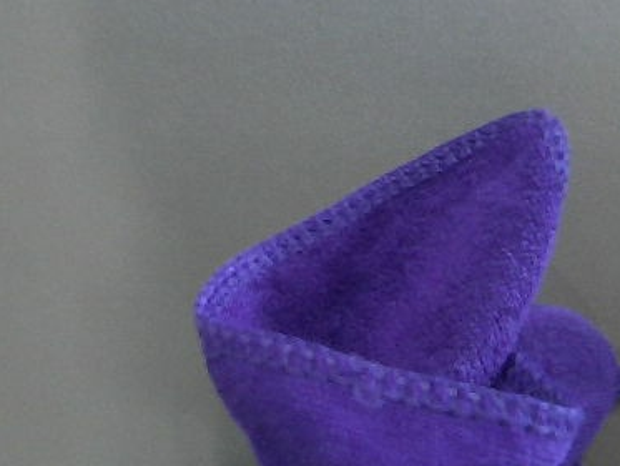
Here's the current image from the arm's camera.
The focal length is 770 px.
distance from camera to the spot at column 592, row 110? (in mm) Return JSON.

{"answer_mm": 231}

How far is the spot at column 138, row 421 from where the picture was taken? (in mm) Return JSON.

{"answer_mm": 235}

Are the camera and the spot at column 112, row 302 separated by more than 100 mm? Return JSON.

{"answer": true}

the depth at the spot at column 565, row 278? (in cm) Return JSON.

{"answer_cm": 23.1}

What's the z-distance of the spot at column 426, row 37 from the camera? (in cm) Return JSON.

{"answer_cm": 23.3}

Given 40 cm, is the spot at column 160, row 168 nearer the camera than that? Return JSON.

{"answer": true}

